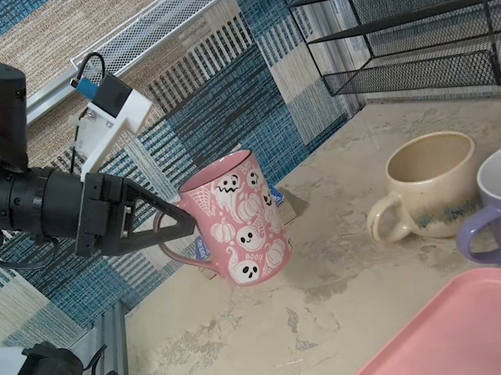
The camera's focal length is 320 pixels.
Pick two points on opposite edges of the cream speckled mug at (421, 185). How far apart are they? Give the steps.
Actual size ≈ 11.2 cm
Edges: (417, 137), (426, 236)
Apparent size = √((426 - 417)² + (236 - 137)²) = 99 px
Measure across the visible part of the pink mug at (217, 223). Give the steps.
Actual size ≈ 12.7 cm
Edges: (195, 174), (244, 284)
Apparent size = √((244 - 195)² + (284 - 174)²) = 120 px
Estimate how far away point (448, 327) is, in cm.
29.2
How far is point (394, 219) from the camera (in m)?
0.379
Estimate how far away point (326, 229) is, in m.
0.496
